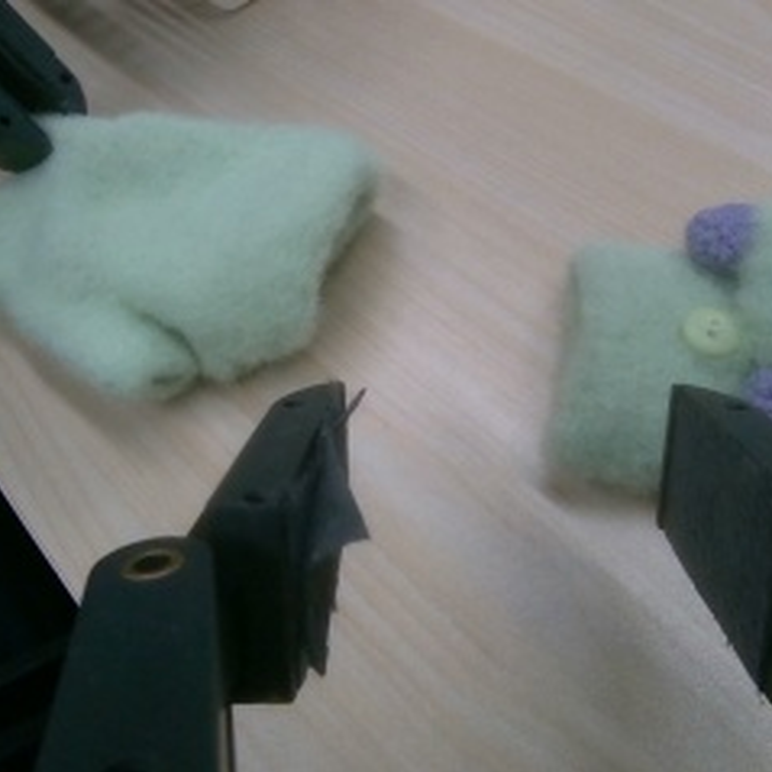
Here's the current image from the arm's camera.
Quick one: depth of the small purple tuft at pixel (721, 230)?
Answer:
15cm.
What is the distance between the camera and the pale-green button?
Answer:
14cm.
